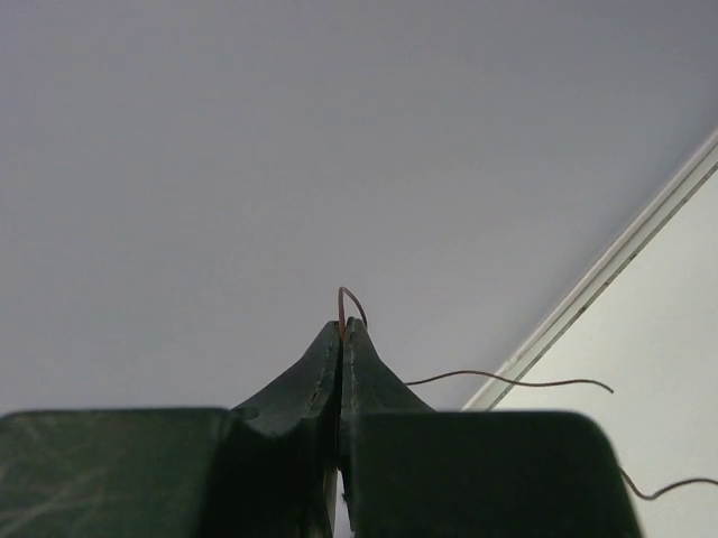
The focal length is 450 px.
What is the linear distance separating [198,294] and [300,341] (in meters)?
0.150

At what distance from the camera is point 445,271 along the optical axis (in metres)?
0.564

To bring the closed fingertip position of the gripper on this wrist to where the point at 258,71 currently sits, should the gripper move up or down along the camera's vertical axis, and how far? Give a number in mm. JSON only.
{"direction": "up", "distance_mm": 186}

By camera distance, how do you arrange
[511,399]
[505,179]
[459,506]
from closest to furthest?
[459,506] → [505,179] → [511,399]

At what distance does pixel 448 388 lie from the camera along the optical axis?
73.8 cm

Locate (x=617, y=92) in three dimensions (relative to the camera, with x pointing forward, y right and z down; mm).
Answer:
(463, 271, -190)

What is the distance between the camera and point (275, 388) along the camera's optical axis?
89 millimetres

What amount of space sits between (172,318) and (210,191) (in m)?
0.161

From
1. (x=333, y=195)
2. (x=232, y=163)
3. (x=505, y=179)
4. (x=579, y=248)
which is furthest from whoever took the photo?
(x=579, y=248)

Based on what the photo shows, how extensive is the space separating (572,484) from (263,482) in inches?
1.14

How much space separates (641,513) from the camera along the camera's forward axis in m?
0.495

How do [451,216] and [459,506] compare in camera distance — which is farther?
[451,216]

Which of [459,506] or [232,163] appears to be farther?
[232,163]

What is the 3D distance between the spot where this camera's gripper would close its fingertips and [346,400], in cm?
6.7

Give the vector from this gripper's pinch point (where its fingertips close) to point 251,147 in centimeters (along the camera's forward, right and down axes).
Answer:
(25.5, -9.5, -13.3)

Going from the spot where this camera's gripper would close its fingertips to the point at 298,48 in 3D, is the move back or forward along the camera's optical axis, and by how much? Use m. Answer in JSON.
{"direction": "forward", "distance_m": 0.214}

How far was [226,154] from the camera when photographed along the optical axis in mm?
402

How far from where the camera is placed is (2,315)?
1.461ft

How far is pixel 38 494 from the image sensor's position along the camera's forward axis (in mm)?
30

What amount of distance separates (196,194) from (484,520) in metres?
0.432

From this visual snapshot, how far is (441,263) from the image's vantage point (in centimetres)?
55.4

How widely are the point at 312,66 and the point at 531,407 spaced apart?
559 millimetres

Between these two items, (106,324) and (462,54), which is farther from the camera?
(106,324)

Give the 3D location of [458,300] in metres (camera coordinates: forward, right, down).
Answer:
(0.606, 0.133, 0.039)

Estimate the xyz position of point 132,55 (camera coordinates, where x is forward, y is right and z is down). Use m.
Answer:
(0.337, -0.175, -0.167)

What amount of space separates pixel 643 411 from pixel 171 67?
2.005ft

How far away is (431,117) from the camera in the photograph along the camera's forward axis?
429 mm
